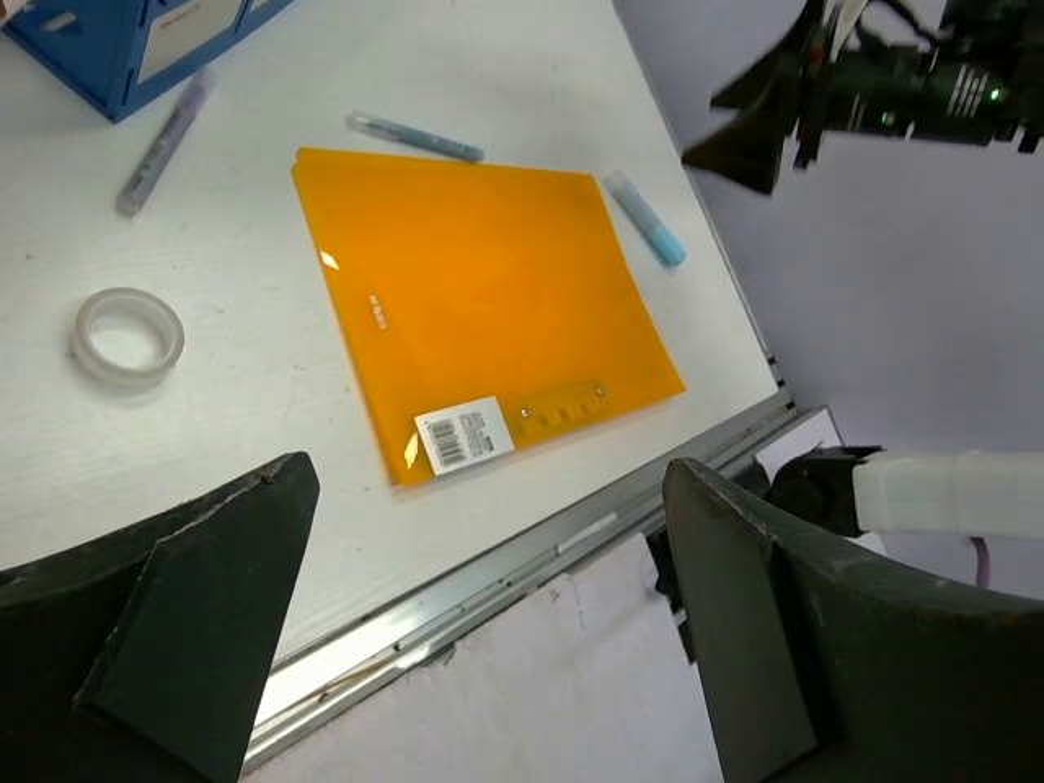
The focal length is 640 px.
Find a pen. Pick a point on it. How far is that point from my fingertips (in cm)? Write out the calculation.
Where the fingertips would meet: pixel (486, 470), depth ≈ 14.9 cm
Pen: pixel (367, 123), depth ≈ 48.7 cm
Forward = object depth − fingertip depth = 48.7 − 14.9 = 33.8 cm
Right of the fingertips ≈ -10.3 cm
Down from the fingertips ≈ -22.7 cm
Total distance = √(forward² + right² + down²) = √(33.8² + (-10.3)² + (-22.7)²) = 42.0 cm
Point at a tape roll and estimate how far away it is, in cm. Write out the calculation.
Position in the image: (132, 302)
Opposite edges: (106, 380), (149, 294)
Apparent span = √((149 − 106)² + (380 − 294)²) = 96 px
Real span ≈ 5.2 cm
Distance = focal length × real span ÷ apparent span = 640 × 5.2 ÷ 96 = 34.7 cm
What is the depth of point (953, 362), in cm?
68.5
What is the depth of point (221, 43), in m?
0.41
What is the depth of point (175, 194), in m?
0.39
